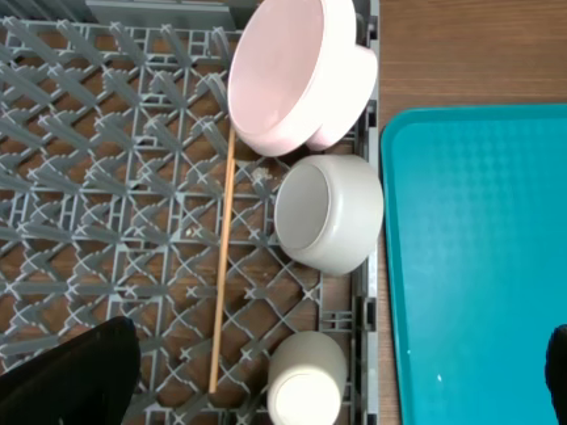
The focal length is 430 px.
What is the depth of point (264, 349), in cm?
43.8
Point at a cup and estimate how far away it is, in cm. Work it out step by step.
Location: (331, 202)
Edge pixels: (328, 155), (328, 273)
Span in the image = 273 - 155 = 118 px
True span ≈ 10.8 cm
Distance from the camera = focal length * true span / span in the image = 430 * 10.8 / 118 = 39.4 cm
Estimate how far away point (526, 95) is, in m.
0.545
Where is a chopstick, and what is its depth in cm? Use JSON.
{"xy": [231, 163], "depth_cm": 47.1}
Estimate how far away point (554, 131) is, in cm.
53.0
